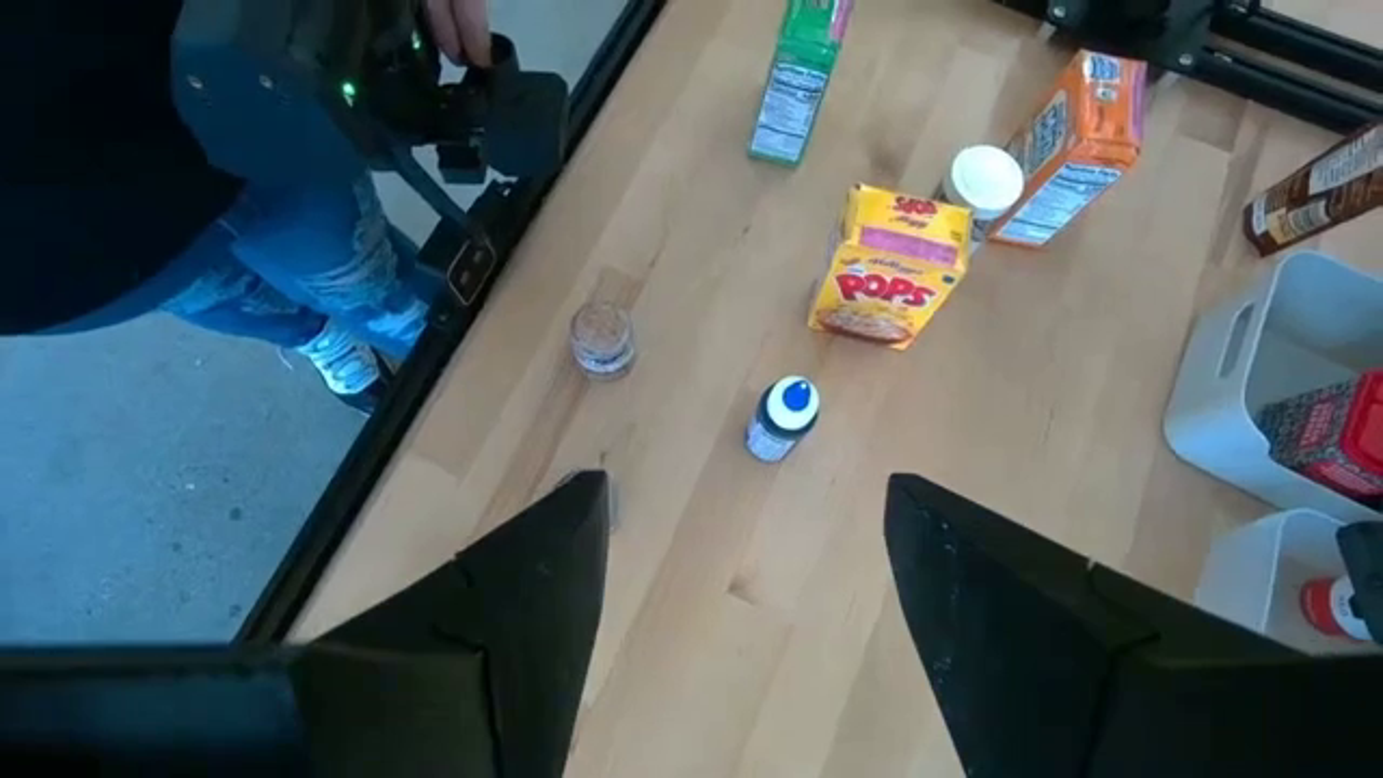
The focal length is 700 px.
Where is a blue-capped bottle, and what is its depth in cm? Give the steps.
Pixel: (789, 403)
Opposite edges: (758, 407), (809, 432)
Size in the image = sqrt((809 - 758)**2 + (432 - 407)**2) = 57 px
Real size ~ 3.1 cm
Depth = focal length * real size / size in the image = 700 * 3.1 / 57 = 38.1 cm
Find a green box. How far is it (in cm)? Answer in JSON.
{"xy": [785, 148], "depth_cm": 51.8}
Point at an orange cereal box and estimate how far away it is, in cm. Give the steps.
Pixel: (900, 249)
Opposite edges: (833, 253), (954, 286)
Size in the image = sqrt((954 - 833)**2 + (286 - 253)**2) = 125 px
Real size ~ 7.2 cm
Depth = focal length * real size / size in the image = 700 * 7.2 / 125 = 40.3 cm
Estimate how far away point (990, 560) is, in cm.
7.6
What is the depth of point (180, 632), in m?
1.183
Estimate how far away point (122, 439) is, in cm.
127.5
